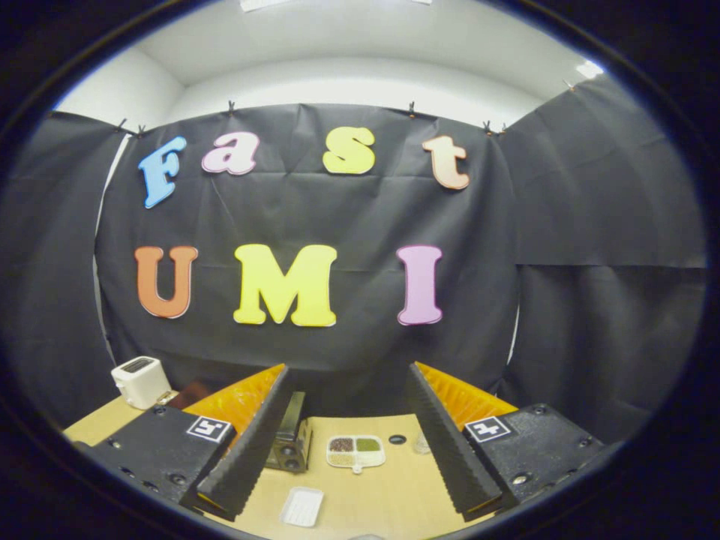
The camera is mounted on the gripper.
What's the z-distance of the oven at [290, 442] from the camera in centimeters?
Answer: 33.3 centimetres
What distance is the dish at [356, 452] from the camera at in centimeters?
Answer: 46.7 centimetres
what depth is point [451, 194] at
In centimeters, please.
Answer: 81.9 centimetres
Tell me the distance from the camera to point [214, 383]. In centimeters, please.
Answer: 64.4 centimetres
